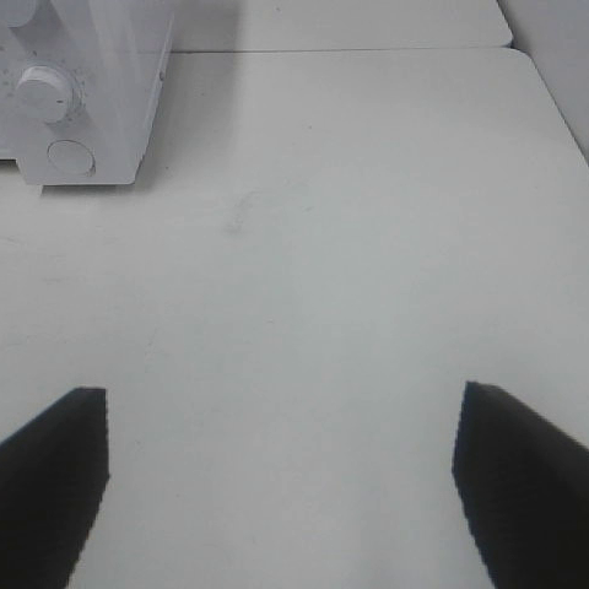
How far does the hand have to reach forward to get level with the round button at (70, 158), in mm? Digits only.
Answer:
403
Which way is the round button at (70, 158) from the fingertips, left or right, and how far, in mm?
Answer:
163 to the left
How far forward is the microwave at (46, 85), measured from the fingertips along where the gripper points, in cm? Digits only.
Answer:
35.2
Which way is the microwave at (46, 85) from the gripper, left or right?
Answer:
left
